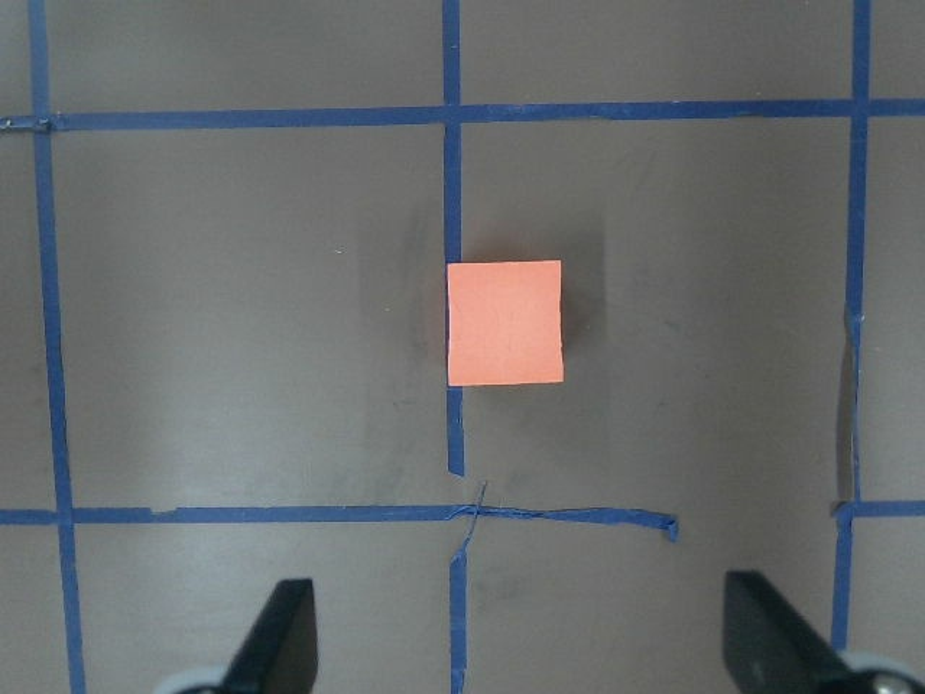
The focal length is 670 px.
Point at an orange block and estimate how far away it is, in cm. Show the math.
Position in the image: (506, 304)
Opposite edges: (502, 263), (506, 383)
Span in pixels = √((506 − 502)² + (383 − 263)²) = 120 px
Real span ≈ 6.2 cm
Depth = focal length × real span ÷ span in pixels = 670 × 6.2 ÷ 120 = 34.6 cm
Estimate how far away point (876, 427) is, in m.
0.405
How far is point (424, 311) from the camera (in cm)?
40.3
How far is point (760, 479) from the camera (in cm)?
41.0
